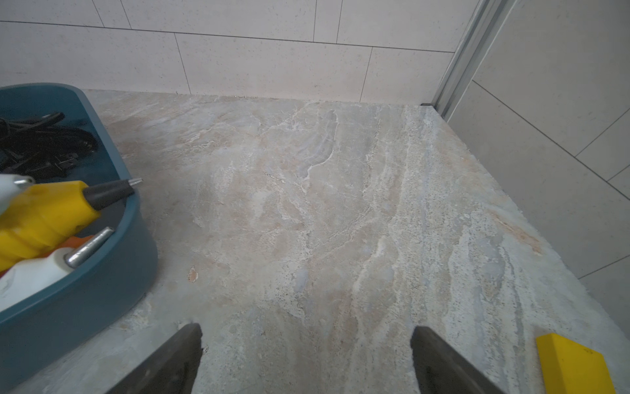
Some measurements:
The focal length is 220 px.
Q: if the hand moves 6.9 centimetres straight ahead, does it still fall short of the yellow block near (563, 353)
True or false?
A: false
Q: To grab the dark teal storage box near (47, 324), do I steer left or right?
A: left
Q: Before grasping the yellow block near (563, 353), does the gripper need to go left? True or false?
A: false
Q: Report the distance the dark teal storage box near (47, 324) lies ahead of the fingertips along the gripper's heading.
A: roughly 1.1 centimetres
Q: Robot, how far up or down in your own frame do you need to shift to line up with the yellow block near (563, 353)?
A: down 5.9 centimetres
